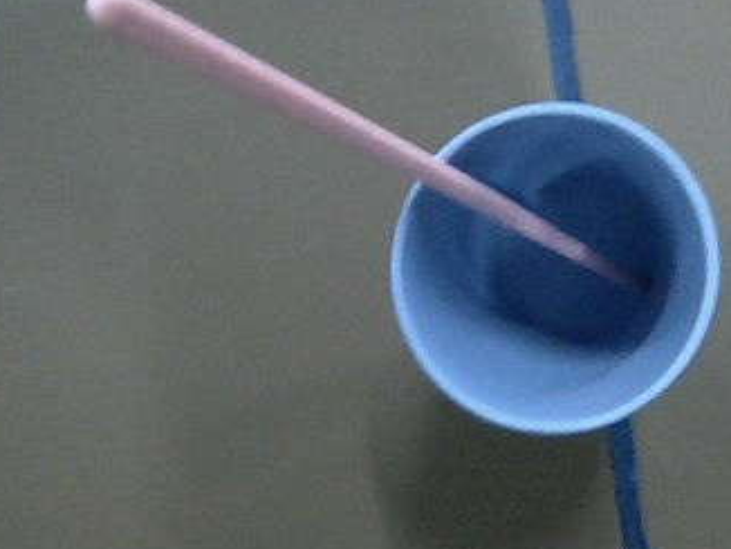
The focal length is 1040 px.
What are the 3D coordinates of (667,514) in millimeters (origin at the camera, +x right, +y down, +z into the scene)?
(107, 85, 360)

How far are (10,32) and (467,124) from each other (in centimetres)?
18.2

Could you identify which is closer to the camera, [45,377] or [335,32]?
[335,32]

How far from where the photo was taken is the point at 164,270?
403mm

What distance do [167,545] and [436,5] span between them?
22.9 cm

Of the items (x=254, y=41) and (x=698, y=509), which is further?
(x=254, y=41)

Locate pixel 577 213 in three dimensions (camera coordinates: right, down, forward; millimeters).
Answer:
(74, -21, 360)

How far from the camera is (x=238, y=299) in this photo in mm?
396

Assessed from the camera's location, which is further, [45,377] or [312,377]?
[45,377]

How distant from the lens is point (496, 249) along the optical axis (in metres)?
0.369

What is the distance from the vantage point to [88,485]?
41.4cm

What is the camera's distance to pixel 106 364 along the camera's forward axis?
410mm

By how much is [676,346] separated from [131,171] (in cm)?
22.6

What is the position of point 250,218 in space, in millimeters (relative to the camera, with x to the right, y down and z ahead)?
(-43, -21, 393)

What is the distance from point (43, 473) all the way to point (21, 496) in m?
0.014

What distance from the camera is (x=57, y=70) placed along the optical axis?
410 mm

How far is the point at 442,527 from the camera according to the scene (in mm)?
380

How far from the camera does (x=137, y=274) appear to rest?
40.6cm

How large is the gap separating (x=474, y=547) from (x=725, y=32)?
0.203 meters

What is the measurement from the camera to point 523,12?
0.365 metres

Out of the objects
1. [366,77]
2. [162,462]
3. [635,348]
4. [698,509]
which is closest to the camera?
[635,348]

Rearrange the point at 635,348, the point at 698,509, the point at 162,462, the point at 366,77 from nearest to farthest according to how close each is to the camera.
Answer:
the point at 635,348 → the point at 698,509 → the point at 366,77 → the point at 162,462

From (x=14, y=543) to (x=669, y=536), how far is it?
25.7cm
